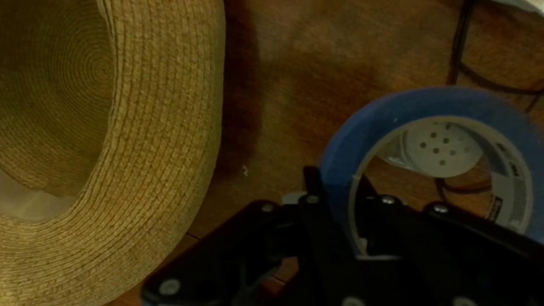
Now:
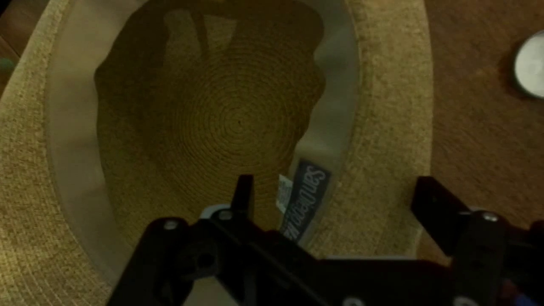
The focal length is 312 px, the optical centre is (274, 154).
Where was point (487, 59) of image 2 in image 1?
out of view
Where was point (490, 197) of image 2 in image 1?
[286, 42]
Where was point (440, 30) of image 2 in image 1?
out of view
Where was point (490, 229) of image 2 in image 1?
on the gripper
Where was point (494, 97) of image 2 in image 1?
out of view
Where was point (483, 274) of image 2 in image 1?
on the gripper
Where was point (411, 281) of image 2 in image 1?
on the gripper
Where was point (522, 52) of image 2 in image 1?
out of view
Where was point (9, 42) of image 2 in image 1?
out of view
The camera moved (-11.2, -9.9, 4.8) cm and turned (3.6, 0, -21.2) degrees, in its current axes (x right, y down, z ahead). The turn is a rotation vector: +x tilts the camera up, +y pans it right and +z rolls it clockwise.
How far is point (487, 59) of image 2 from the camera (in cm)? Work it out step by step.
Same point in image 1: out of view, so can't triangulate
Depth by eye ≈ 21.0 cm
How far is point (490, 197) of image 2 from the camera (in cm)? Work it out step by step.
Same point in image 1: (286, 42)
Lens distortion: small
With the camera's turn undone = (286, 42) rotated by (-3.6, 0, 21.2) degrees = (321, 75)
Disparity in x = 321 - 490 = -169 px
Pixels from centre = 321 - 274 = 47 px
Depth = (focal length × move right - pixels from centre × move ahead) / disparity = (312 × (-11.2) - 47 × 4.8) / (-169) = (-3494.4 - 225.6) / (-169) = -3720 / (-169) = 22.0 cm
